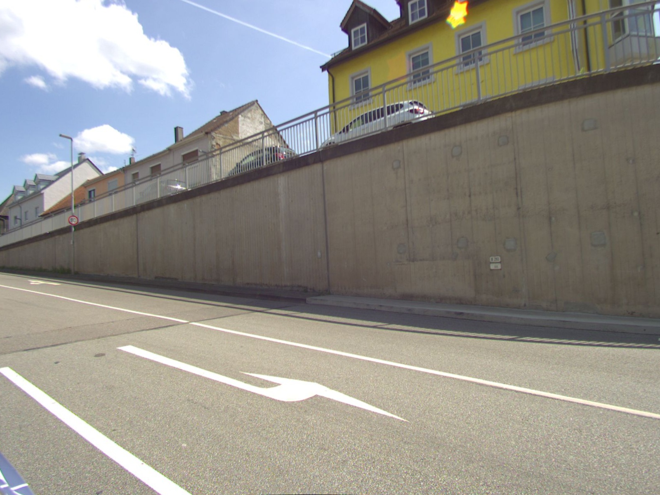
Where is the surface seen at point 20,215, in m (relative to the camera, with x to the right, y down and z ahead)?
(-41.77, -4.13, 53.67)

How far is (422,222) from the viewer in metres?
10.3

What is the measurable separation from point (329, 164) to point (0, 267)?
39.2 m

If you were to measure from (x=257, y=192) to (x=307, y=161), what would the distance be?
2.58 m

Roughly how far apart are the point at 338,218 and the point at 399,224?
197cm

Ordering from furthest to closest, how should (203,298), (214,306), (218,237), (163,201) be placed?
1. (163,201)
2. (218,237)
3. (203,298)
4. (214,306)

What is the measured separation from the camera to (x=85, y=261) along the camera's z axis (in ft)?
77.9

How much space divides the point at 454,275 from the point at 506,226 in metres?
1.57

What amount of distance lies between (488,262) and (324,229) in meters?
4.74

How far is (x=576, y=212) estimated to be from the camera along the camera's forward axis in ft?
27.8

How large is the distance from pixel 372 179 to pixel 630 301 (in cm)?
619

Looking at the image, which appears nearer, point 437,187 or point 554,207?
point 554,207

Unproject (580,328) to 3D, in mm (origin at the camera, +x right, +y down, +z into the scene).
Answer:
(4335, 1363, 7338)

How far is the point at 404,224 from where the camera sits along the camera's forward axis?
10.6 metres

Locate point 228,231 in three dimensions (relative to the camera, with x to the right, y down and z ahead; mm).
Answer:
(-3781, -589, 15153)

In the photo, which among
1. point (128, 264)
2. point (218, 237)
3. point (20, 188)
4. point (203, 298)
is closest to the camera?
point (203, 298)

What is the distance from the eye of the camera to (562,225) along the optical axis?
8.60 meters

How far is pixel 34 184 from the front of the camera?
5071cm

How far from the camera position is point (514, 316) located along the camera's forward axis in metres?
8.05

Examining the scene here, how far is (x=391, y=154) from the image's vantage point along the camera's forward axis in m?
10.9

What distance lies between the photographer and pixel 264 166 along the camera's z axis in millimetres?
14007

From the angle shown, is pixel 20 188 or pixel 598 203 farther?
pixel 20 188

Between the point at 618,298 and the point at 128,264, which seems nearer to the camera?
the point at 618,298
